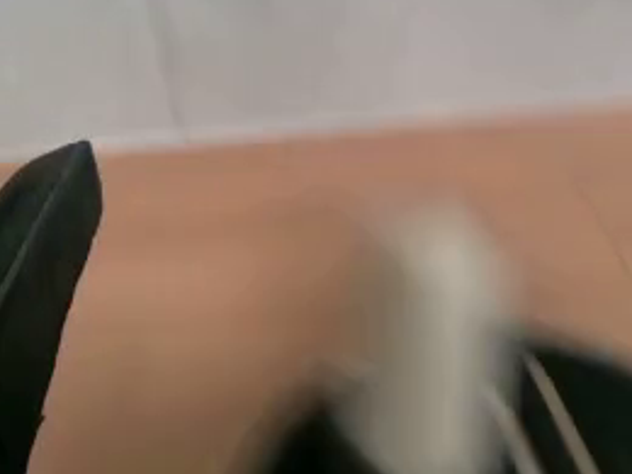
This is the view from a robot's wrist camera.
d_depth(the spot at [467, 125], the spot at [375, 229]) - 0.12 m.
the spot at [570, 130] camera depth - 0.72 m.
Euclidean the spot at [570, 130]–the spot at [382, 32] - 0.20 m.
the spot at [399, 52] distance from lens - 0.70 m.
